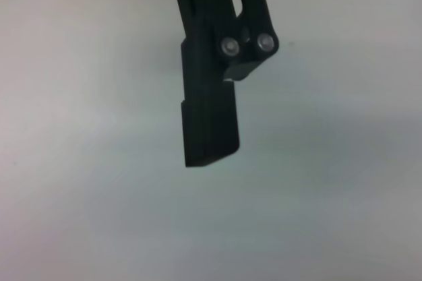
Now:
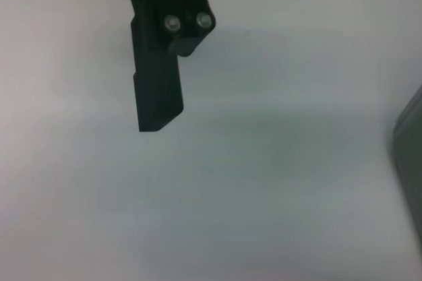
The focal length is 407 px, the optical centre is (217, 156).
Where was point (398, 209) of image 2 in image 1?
out of view
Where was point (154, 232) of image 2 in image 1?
[189, 258]
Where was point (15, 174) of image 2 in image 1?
[48, 192]
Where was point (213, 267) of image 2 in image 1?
out of view
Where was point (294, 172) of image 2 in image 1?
[340, 196]
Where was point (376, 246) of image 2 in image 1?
out of view
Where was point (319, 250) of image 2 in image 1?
out of view
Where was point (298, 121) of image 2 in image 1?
[345, 140]
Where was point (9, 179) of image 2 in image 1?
[41, 197]
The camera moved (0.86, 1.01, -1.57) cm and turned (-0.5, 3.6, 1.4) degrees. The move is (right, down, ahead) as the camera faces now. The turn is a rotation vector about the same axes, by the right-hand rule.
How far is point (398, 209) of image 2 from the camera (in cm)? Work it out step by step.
In image 1: out of view, so can't triangulate
Depth ≈ 25.5 cm
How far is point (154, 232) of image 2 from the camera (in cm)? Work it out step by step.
In image 1: (189, 258)
Lens distortion: small
Corrected for the turn = (189, 258) rotated by (0.5, -3.6, -1.4) degrees = (166, 256)
Disparity in y = 256 - 232 = 24 px
Pixels from centre = 256 - 156 = 100 px
Depth = (focal length · move down - pixels from centre · move ahead) / disparity = (407 · 1.01 - 100 · (-1.57)) / 24 = (411.07 - (-157)) / 24 = 568.07 / 24 = 23.7 cm
